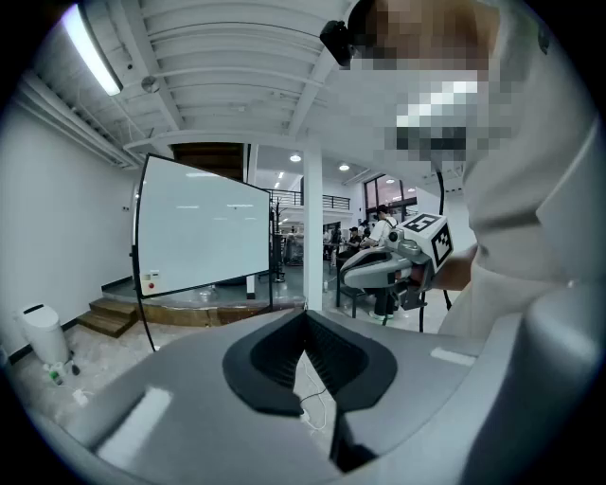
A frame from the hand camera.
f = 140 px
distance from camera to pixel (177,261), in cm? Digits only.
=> 78
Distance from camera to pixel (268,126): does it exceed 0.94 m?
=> Yes
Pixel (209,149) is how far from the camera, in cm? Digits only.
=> 193
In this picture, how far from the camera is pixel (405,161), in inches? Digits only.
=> 103
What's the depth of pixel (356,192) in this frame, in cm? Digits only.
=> 692
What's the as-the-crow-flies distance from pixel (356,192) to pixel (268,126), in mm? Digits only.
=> 6126
